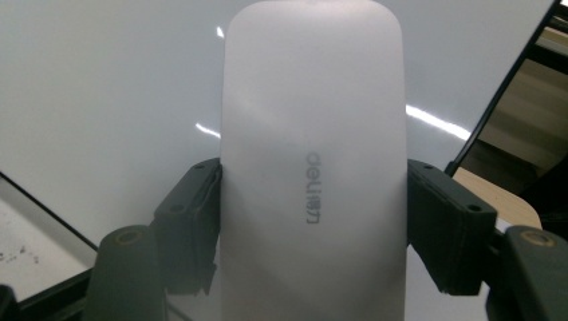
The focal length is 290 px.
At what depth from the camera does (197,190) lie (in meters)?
0.079

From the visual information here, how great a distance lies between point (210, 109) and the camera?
0.170 metres

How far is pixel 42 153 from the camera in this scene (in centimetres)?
19.0

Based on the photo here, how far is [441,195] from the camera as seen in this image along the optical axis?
0.076m

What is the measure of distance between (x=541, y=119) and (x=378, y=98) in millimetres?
1637

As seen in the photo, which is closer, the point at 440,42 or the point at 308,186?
the point at 308,186

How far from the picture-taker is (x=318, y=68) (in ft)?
0.302

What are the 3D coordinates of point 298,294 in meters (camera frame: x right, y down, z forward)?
(0.004, 0.041, 0.089)

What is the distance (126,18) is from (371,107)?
18.1cm

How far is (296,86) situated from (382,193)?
0.139 feet

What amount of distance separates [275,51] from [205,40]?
101 millimetres

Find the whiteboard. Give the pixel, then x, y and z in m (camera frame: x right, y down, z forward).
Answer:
(101, 86), at (-0.117, -0.048, 0.186)

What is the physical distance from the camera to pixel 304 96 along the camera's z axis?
0.091 meters

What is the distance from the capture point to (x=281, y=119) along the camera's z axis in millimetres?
91

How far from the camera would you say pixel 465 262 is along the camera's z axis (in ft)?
0.228

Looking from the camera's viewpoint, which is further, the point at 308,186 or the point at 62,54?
the point at 62,54

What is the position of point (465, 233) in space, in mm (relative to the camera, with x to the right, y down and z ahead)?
(43, 17, 68)

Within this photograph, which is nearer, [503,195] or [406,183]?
[406,183]
